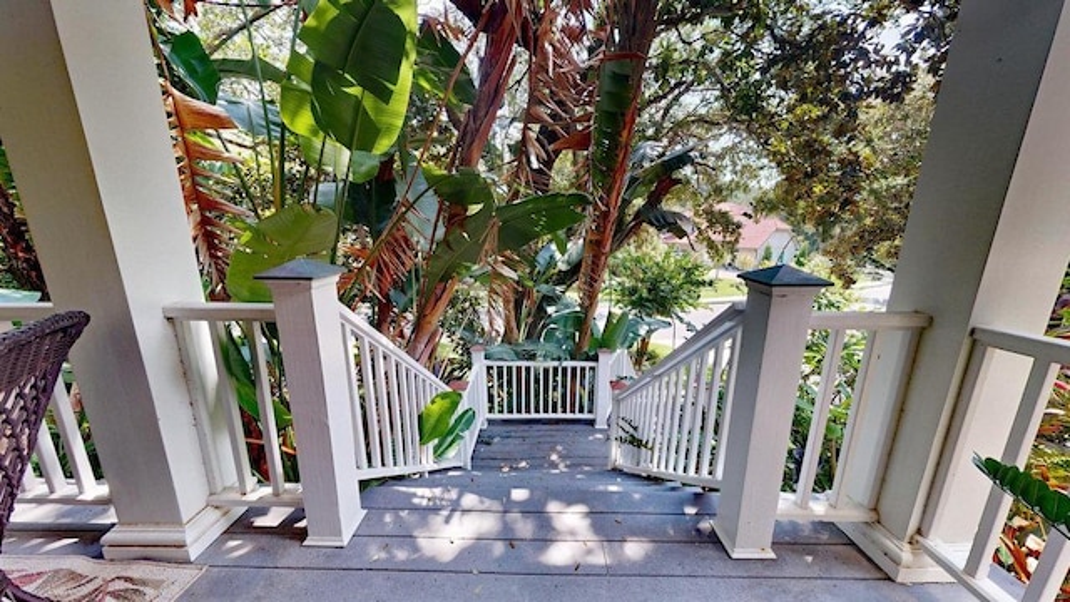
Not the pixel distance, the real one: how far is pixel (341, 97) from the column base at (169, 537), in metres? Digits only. 1.48
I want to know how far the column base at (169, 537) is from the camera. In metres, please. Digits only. 1.53
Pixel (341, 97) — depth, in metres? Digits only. 1.57
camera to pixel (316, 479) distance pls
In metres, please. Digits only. 1.55
